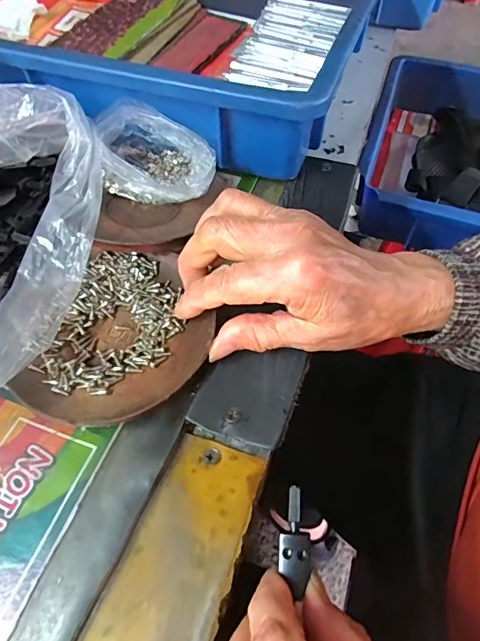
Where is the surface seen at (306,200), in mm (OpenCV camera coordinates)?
(49, -89, 328)

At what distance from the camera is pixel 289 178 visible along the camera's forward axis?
33.0cm

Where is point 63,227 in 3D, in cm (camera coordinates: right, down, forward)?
(-10.5, -5.6, 27.4)

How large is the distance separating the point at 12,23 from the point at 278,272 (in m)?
0.445

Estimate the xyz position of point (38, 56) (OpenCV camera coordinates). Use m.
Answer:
(-0.136, -0.178, 0.296)

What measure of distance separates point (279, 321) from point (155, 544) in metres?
0.117

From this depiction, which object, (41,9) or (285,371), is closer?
(285,371)

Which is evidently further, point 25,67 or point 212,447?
point 25,67

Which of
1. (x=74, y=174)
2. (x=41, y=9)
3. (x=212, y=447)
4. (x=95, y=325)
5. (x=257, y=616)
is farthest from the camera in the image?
(x=41, y=9)

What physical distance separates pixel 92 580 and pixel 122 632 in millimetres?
23

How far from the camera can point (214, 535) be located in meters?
0.224

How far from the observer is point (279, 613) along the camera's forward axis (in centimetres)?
17.6

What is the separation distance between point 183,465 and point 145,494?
0.022 metres

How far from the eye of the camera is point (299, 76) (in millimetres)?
408

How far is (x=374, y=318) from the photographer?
9.18 inches

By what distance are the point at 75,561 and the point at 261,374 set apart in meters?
0.118

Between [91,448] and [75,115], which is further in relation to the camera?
[75,115]

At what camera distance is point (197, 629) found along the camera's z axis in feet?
0.665

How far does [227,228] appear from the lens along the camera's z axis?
232 mm

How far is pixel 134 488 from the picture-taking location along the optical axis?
23.0cm

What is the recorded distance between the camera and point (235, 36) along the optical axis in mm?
453

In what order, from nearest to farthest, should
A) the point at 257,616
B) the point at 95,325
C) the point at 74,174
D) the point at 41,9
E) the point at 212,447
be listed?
the point at 257,616 < the point at 212,447 < the point at 95,325 < the point at 74,174 < the point at 41,9

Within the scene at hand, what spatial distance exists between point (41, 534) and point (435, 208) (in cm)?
39.2
